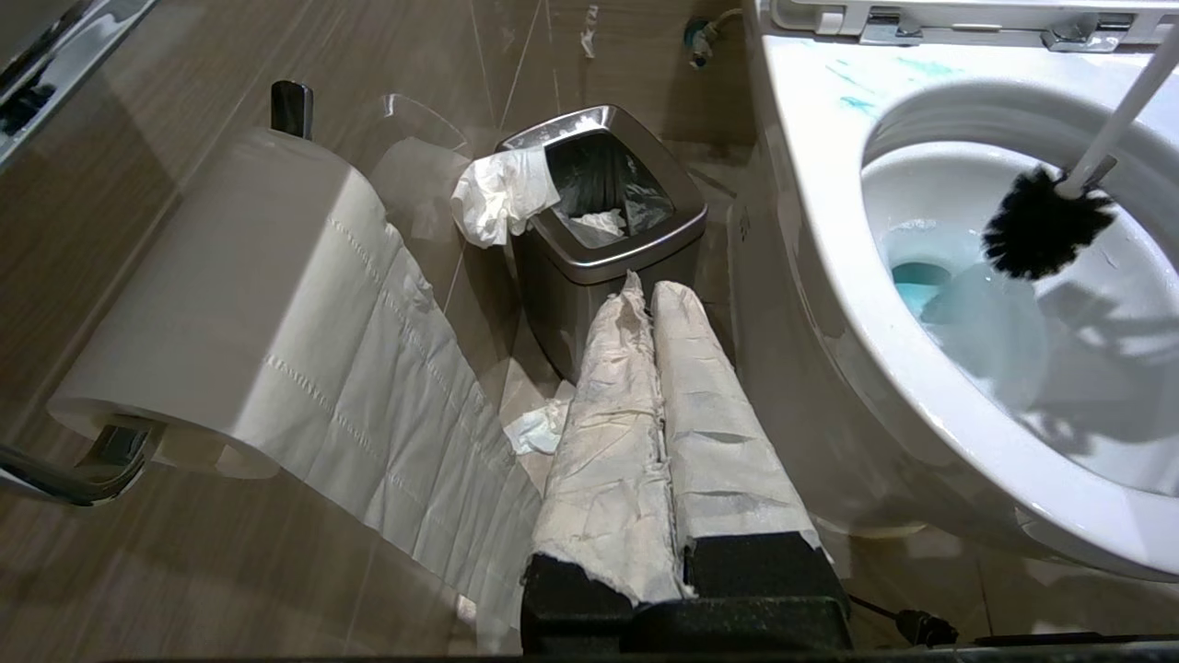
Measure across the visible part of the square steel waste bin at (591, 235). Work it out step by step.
Physical size: about 22.5 cm
Endpoints: (514, 269), (699, 190)
Size in pixels = sqrt((699 - 514)^2 + (269 - 190)^2) = 201 px
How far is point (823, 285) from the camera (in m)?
0.434
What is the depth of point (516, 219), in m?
0.629
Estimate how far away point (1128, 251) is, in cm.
53.3
